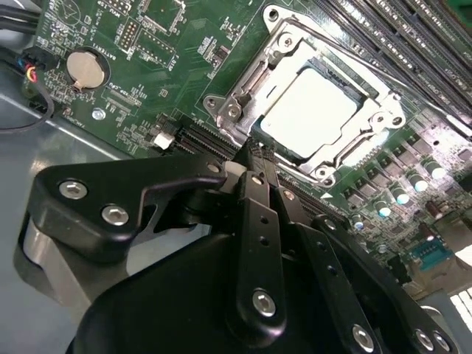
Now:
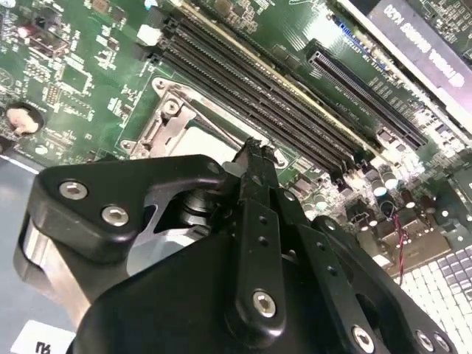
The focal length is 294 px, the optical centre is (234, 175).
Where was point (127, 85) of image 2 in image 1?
[229, 19]
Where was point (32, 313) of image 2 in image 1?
hidden
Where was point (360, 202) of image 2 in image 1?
out of view
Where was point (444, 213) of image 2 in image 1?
out of view
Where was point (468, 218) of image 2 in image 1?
out of view
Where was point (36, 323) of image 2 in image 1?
hidden
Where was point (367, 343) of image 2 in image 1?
on the gripper
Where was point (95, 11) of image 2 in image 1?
out of view
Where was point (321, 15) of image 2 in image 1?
out of view
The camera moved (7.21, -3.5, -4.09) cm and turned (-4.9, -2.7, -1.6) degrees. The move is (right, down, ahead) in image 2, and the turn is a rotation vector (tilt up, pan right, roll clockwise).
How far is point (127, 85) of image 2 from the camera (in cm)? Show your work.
In image 1: (229, 19)
Lens distortion: small
Corrected for the turn = (229, 19) rotated by (4.9, 2.7, 1.6) degrees = (248, -15)
Parallax in x = 248 - 127 = 121 px
Pixels from centre = 248 - 234 = 14 px
Depth = (focal length × move right - pixels from centre × move ahead) / parallax = (294 × 7.21 - 14 × (-4.09)) / 121 = (2119.74 - (-57.26)) / 121 = 2177 / 121 = 18.0 cm
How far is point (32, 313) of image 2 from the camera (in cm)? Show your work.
In image 1: hidden, so can't triangulate
Depth ≈ 17.2 cm
